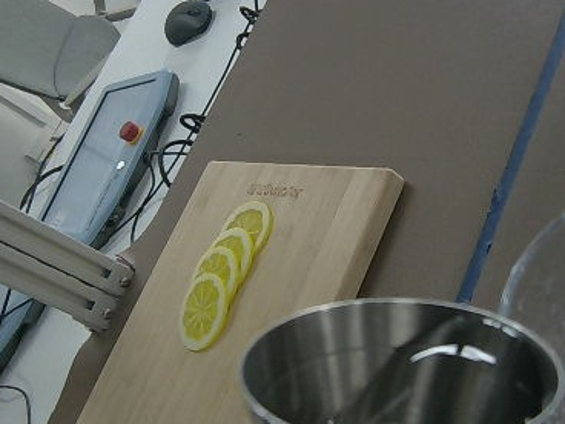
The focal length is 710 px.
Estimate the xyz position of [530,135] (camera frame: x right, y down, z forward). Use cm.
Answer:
(15.5, -4.7, 43.6)

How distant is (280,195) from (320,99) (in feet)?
0.355

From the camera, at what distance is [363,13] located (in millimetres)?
643

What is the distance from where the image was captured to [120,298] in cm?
68.3

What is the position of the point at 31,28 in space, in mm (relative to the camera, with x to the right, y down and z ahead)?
(-718, -527, 2103)

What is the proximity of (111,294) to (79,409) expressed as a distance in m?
0.105

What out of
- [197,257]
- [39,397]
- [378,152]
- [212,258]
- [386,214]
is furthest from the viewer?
[39,397]

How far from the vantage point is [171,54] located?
3.971 ft

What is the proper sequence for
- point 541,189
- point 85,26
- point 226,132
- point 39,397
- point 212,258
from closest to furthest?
point 541,189 < point 212,258 < point 226,132 < point 39,397 < point 85,26

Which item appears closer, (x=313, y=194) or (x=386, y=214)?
(x=386, y=214)

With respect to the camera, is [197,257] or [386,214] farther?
[197,257]

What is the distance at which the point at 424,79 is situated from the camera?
536 millimetres

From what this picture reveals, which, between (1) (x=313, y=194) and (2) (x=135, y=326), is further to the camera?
(2) (x=135, y=326)

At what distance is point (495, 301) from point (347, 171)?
0.165 metres

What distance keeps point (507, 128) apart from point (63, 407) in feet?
1.534

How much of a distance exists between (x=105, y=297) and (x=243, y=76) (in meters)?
0.263

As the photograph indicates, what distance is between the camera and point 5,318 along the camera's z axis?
3.475 feet

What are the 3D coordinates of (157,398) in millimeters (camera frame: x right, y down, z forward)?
(-94, 142, 550)

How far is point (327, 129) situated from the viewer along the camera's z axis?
593 millimetres

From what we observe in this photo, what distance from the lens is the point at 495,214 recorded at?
426 mm

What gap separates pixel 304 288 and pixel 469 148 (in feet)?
0.479

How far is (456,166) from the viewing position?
1.534ft

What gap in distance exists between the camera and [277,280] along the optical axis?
51.8 cm
